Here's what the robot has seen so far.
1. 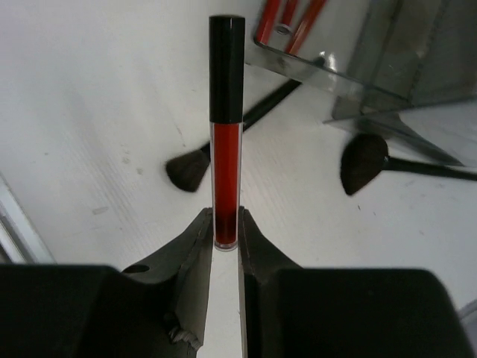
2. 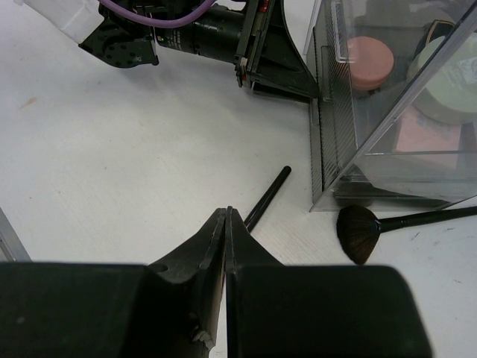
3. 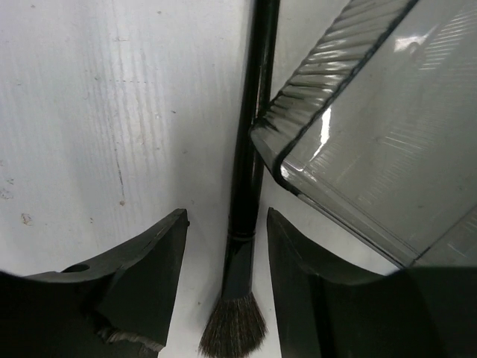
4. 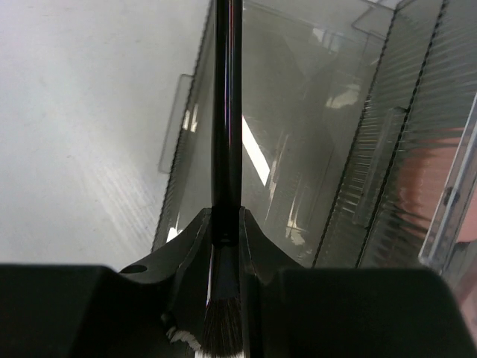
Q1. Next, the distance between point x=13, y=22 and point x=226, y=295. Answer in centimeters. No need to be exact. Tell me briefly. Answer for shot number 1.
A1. Looks like 31 centimeters.

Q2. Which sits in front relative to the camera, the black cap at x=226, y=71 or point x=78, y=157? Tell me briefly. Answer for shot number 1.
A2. the black cap at x=226, y=71

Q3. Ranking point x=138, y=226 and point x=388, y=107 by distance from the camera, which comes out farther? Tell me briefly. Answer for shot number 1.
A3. Probably point x=138, y=226.

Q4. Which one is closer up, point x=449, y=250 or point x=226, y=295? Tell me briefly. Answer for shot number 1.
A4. point x=226, y=295

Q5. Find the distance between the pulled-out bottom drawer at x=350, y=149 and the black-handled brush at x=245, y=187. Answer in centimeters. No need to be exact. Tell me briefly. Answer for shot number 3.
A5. Just about 6 centimeters.

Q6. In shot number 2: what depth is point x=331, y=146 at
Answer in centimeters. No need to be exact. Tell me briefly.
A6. About 29 centimeters from the camera.

